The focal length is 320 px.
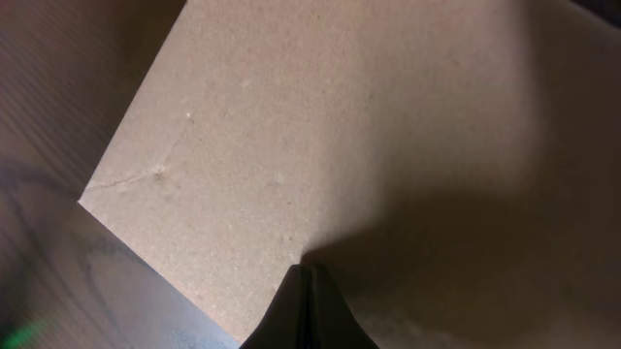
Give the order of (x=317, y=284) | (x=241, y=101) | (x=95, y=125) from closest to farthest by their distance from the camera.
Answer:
(x=317, y=284), (x=241, y=101), (x=95, y=125)

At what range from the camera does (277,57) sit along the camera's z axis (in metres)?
0.093

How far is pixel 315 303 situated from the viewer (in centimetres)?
6.8

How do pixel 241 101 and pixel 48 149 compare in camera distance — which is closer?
pixel 241 101

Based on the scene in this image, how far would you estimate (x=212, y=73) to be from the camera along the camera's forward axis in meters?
0.097

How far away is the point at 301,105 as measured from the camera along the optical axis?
0.094 metres

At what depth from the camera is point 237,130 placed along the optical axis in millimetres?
98

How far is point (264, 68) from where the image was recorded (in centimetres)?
9.4

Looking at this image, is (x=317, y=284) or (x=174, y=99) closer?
(x=317, y=284)

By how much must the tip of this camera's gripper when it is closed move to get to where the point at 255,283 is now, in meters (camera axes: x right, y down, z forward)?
(-0.017, 0.001, 0.006)

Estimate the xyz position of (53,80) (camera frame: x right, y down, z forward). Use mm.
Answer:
(-189, -69, 232)

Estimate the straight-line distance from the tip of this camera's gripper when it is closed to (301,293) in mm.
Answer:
22

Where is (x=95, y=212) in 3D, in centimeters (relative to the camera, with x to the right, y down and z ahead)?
(-7.5, 1.4, 11.0)

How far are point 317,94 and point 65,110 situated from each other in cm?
23.2

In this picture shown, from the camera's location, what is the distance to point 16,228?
0.835ft

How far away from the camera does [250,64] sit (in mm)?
95

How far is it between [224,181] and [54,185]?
221 millimetres

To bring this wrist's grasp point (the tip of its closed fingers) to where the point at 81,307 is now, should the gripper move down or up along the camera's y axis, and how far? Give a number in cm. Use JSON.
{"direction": "down", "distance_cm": 7.2}

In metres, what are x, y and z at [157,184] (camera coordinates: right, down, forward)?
(-0.050, 0.004, 0.104)

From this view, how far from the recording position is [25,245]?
0.835 feet

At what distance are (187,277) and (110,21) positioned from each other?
20.4 centimetres

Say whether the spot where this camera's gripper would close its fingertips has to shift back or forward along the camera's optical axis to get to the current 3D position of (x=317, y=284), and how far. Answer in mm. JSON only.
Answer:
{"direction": "back", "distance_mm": 18}

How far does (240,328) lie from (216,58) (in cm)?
8.7

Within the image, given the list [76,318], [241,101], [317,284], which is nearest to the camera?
[317,284]

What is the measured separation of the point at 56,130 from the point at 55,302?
14.0cm

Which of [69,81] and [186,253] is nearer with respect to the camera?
[186,253]

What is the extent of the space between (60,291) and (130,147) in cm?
22.8
